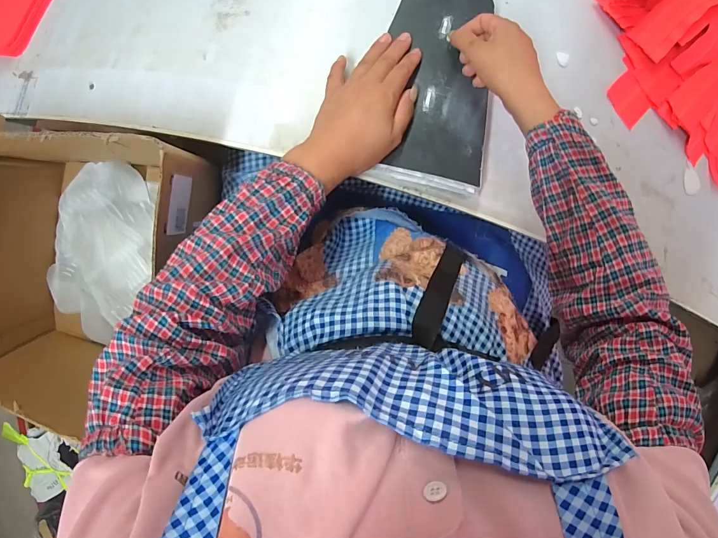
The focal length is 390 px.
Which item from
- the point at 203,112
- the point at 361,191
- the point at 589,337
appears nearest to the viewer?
the point at 589,337

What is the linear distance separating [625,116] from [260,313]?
51.5 cm

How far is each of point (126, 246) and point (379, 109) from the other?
49.0 centimetres

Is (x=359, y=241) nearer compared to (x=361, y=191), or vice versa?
(x=359, y=241)

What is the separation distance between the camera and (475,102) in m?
0.375

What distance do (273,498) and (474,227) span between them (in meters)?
0.424

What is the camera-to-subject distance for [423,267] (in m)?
0.392

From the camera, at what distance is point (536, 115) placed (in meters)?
0.290

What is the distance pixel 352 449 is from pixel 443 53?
1.257 ft

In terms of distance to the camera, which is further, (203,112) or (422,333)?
(203,112)

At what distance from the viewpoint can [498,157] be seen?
0.418 m

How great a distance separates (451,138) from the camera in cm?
37.9

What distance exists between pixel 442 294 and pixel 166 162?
284 mm

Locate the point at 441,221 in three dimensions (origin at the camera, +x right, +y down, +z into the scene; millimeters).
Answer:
(108, -64, 506)

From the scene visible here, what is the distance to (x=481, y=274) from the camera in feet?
1.439

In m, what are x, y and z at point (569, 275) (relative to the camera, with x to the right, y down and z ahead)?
(0.173, 0.002, 0.291)

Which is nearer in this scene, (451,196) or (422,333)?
(422,333)

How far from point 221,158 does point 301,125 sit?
0.136m

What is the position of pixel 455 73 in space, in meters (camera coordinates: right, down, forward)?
(0.097, -0.210, 0.370)

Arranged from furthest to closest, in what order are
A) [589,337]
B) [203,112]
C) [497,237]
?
[497,237] > [203,112] > [589,337]

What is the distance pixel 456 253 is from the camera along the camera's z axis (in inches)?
16.11

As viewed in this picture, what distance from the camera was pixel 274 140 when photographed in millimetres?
411

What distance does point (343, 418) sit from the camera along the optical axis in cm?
17.4
